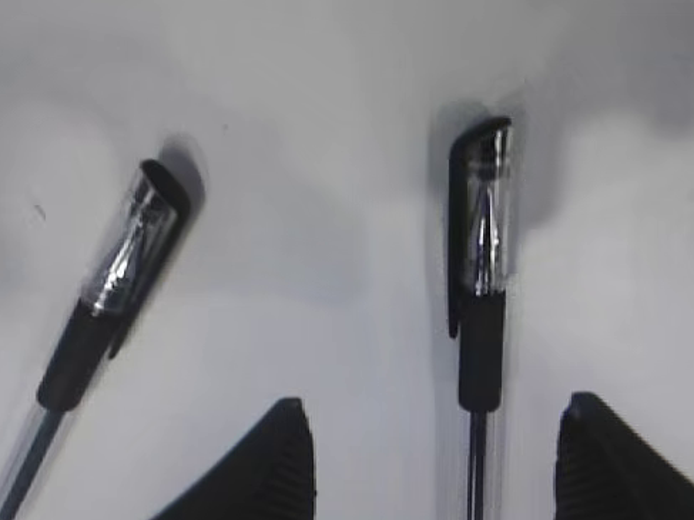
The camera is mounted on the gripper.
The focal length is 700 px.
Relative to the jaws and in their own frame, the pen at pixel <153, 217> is 2.3 inches to the left, 0.8 inches up and 1.8 inches forward.
